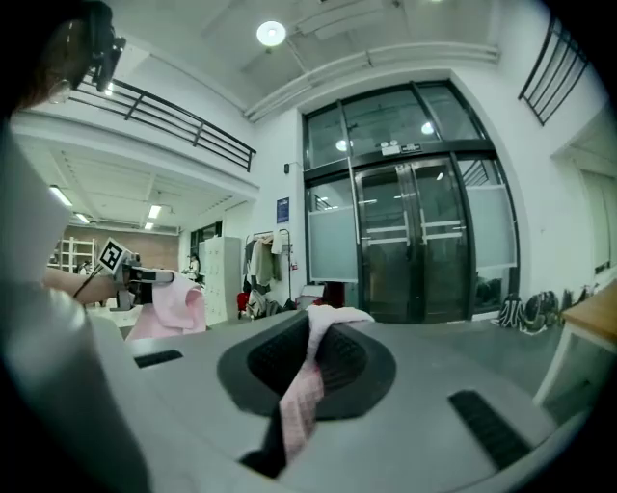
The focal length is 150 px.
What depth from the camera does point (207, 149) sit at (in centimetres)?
210.5

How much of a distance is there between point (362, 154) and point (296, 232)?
171.7cm

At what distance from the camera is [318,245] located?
2.552 metres

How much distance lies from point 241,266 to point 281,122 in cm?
345.9

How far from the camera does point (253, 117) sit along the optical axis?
9.745 ft

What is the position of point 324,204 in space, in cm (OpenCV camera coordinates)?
(25.0, -65.3, 255.0)

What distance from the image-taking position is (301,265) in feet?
7.908

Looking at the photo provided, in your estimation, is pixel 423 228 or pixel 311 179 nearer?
pixel 423 228

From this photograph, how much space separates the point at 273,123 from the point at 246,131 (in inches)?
28.12

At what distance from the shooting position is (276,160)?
9.026 ft

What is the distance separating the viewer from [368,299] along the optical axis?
203.0cm

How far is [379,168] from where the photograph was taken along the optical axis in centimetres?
205.7

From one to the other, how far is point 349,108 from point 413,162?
6.260 ft

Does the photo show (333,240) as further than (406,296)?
Yes

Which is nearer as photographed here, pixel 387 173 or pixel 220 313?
pixel 387 173

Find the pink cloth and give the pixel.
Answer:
[307, 380]

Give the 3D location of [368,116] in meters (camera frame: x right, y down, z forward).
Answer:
(1.141, -2.433, 2.214)

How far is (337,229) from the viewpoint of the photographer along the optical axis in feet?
7.858
